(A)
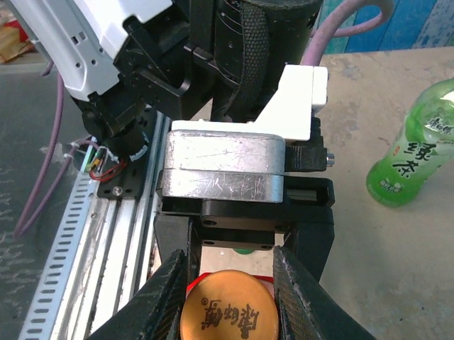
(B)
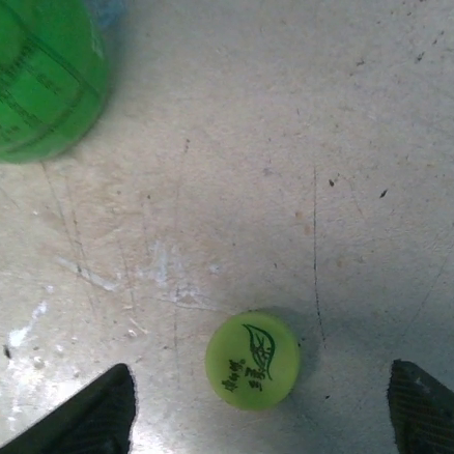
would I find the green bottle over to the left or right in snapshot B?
Left
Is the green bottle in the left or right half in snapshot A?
Right
